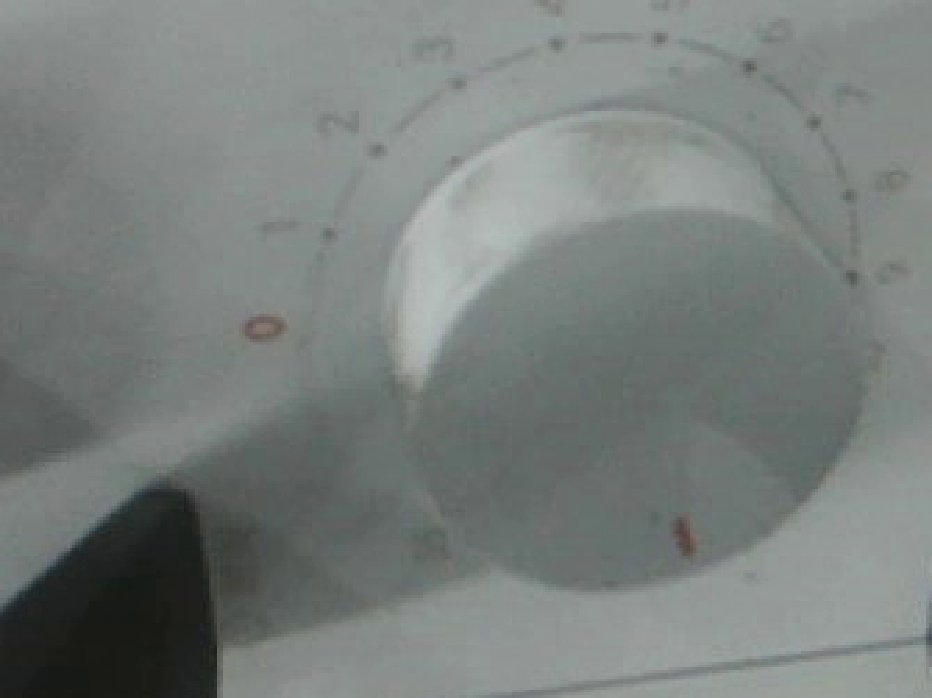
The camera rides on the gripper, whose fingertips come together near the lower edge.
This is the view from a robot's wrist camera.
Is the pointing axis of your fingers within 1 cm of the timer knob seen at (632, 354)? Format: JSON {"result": false}
